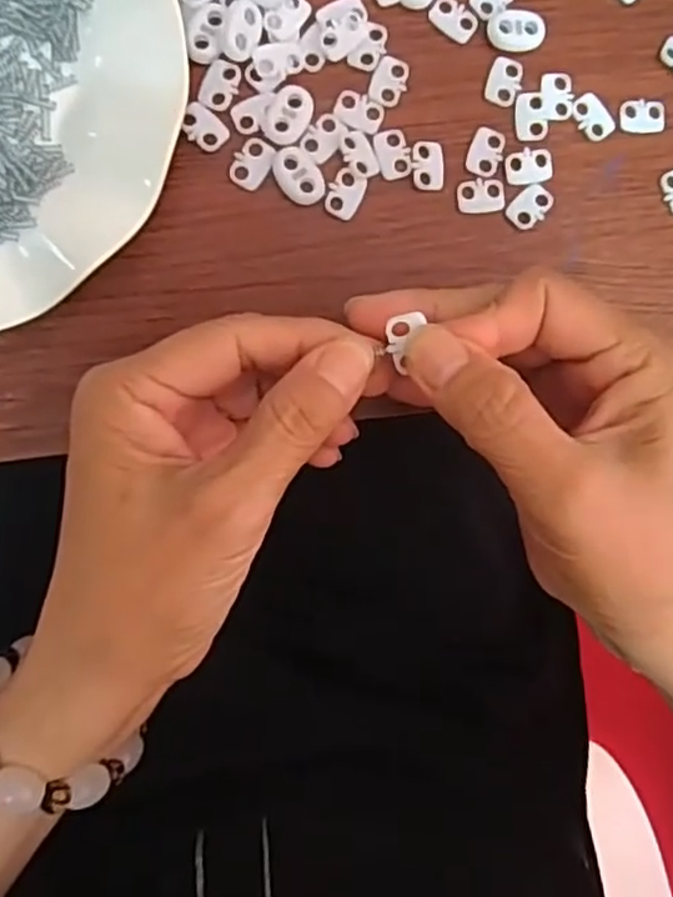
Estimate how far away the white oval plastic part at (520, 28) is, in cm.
29.7
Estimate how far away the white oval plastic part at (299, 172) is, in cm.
28.3
